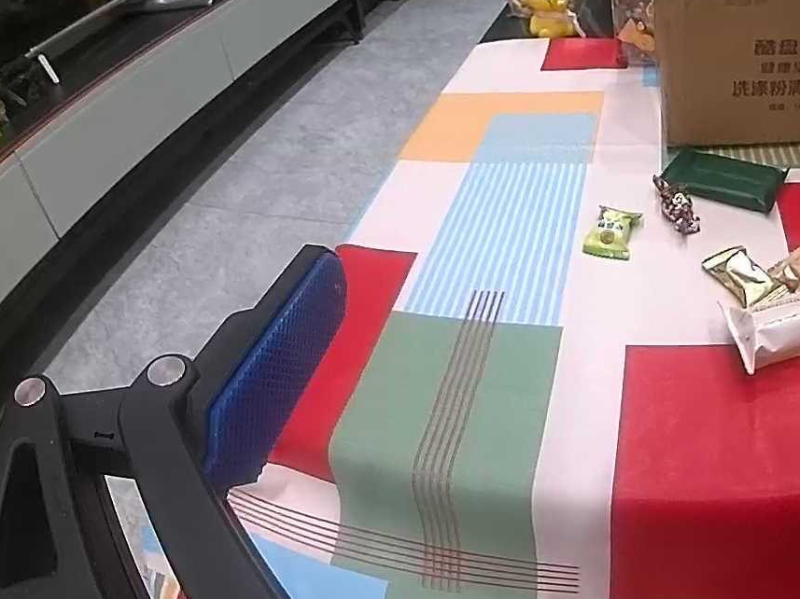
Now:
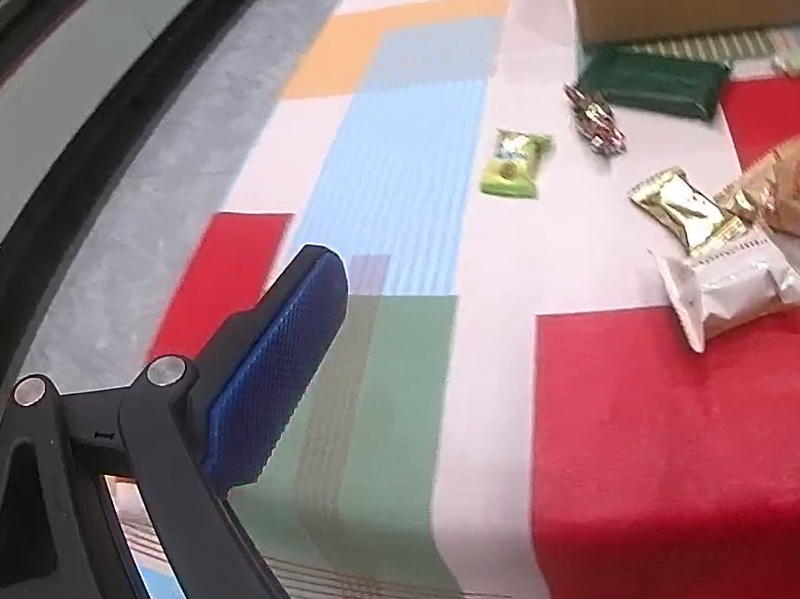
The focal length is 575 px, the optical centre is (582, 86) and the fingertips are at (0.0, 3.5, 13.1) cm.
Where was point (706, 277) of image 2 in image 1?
[759, 320]
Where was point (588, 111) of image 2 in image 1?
[672, 198]
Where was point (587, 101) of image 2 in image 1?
[671, 190]
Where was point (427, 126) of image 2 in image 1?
[536, 196]
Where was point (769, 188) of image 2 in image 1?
out of view
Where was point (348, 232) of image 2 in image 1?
[470, 273]
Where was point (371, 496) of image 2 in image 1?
[481, 472]
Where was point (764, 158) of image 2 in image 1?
out of view
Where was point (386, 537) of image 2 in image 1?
[490, 505]
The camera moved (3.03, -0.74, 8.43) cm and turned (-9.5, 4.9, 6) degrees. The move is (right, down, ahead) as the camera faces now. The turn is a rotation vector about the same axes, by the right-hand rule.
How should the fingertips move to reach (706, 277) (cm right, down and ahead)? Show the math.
Match in image 1: (759, 320)
Lens distortion: too large to triangulate
Depth by eye ~ 20.9 cm
Right of the camera ~ 4.8 cm
Down from the camera ~ 7.4 cm
Offset = (right, down, depth) - fingertips = (4.8, 7.4, 20.9) - (0.0, 3.5, 13.1) = (4.8, 3.9, 7.8) cm
Between the fingers? no
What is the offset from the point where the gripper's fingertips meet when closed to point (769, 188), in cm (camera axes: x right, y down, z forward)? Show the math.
Match in image 1: out of view, so can't triangulate
Depth by eye ~ 25.1 cm
Right of the camera ~ 8.6 cm
Down from the camera ~ 4.7 cm
Offset = (right, down, depth) - fingertips = (8.6, 4.7, 25.1) - (0.0, 3.5, 13.1) = (8.6, 1.2, 12.0) cm
Between the fingers? no
